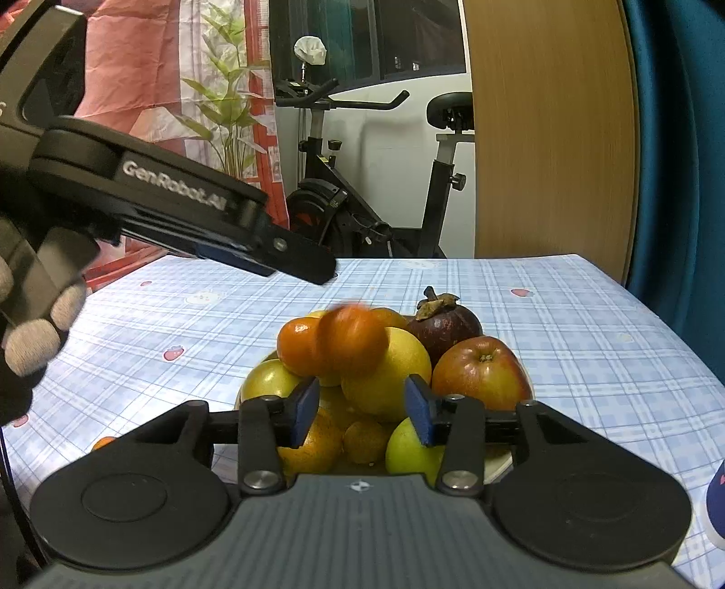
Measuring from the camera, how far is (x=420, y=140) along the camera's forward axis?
48.88 inches

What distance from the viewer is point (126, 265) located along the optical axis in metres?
0.889

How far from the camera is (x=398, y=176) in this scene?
137.9 centimetres

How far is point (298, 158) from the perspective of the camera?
158.3 cm

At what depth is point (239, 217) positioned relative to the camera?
0.339 ft

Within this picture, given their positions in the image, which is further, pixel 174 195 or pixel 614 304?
pixel 614 304

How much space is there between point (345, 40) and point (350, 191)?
3.303 ft

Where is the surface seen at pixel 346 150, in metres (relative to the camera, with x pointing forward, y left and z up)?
(1.498, 0.061, 0.718)

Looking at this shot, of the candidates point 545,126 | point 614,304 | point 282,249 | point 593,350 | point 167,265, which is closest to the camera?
point 282,249

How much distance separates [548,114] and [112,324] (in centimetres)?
75.1

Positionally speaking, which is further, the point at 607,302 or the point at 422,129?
the point at 422,129

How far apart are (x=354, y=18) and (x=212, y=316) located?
178.2 cm

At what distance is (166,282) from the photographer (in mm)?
522

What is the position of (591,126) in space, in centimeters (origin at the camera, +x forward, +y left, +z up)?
(40.2, -37.9, 28.7)

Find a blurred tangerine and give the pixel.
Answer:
(351,340)

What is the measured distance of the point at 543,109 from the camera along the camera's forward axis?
1.458ft

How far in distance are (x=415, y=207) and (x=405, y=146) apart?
0.265m

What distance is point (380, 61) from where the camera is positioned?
1319 millimetres
